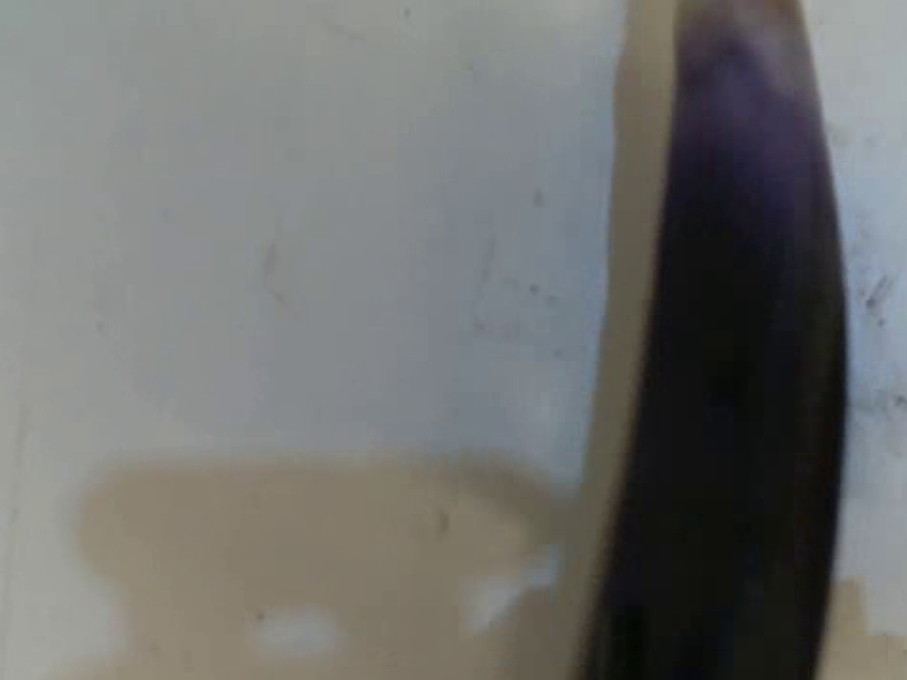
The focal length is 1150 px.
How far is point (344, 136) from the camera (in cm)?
24.2
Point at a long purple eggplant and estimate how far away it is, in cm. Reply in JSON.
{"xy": [718, 562], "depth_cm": 25.1}
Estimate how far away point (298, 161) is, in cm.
24.2
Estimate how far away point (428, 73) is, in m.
0.242
